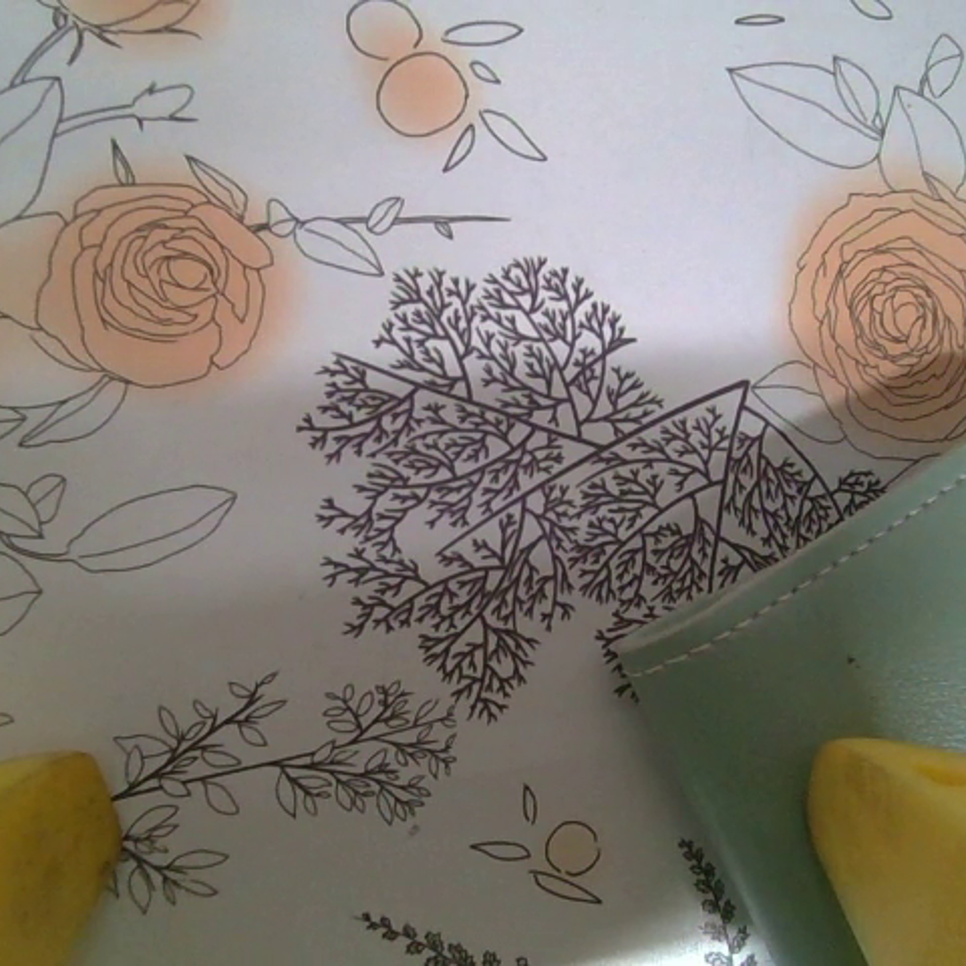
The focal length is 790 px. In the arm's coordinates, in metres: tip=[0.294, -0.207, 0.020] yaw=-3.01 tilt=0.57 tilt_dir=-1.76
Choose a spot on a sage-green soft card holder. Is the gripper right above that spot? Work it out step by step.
Sage-green soft card holder: pixel (936, 622)
Spot straight below the gripper: (466, 755)
Error right in the image ≈ 0.056 m
Error up in the image ≈ 0.017 m
Image right, in the arm's axes = (cos(yaw), sin(yaw)) = (cos(-3.01), sin(-3.01)) = (-0.991, -0.131)
Image up, in the arm's axes = (-sin(yaw), cos(yaw)) = (0.131, -0.991)
Move = error right × image right + error up × image up = 0.056 × (-0.991, -0.131) + 0.017 × (0.131, -0.991) = (-0.053, -0.024) m
Target = tip + move = (0.294, -0.207) + (-0.053, -0.024) = (0.241, -0.231) m
Length of the move = √((-0.053)² + (-0.024)²) = 0.058 m
Lined up (within 0.02 m)? 0.058 ≥ 0.02, so no
